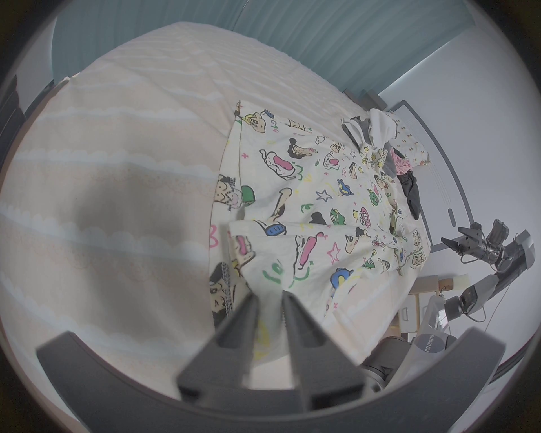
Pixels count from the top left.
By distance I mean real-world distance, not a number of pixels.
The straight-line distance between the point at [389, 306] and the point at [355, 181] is 29.2cm.
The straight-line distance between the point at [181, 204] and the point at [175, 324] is 9.9cm.
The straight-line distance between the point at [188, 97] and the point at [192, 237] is 20.8cm.
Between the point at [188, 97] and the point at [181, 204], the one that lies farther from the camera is the point at [188, 97].
